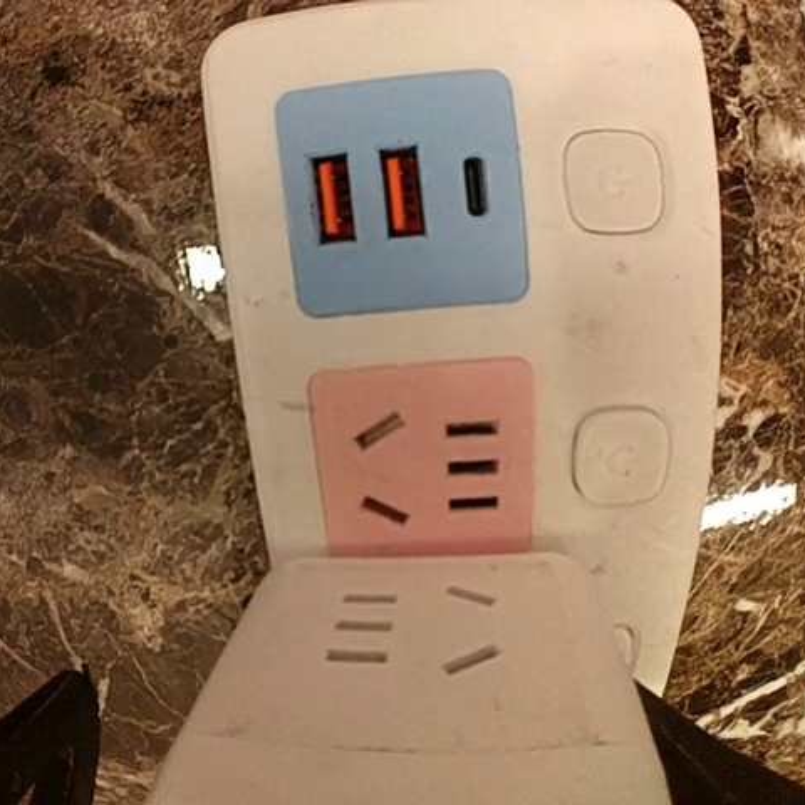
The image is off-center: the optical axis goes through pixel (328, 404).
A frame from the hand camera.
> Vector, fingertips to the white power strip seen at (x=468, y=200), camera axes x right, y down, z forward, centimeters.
(1.7, -8.2, -1.7)
